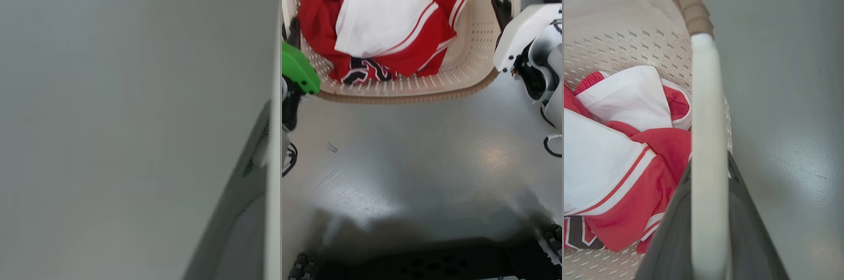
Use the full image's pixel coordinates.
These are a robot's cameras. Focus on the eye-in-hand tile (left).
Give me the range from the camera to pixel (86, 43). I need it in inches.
8.1
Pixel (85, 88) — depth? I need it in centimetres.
20.8
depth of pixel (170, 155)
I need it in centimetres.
20.4
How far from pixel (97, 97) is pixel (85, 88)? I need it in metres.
0.007
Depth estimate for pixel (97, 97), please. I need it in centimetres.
20.7
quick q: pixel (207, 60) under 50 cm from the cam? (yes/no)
yes
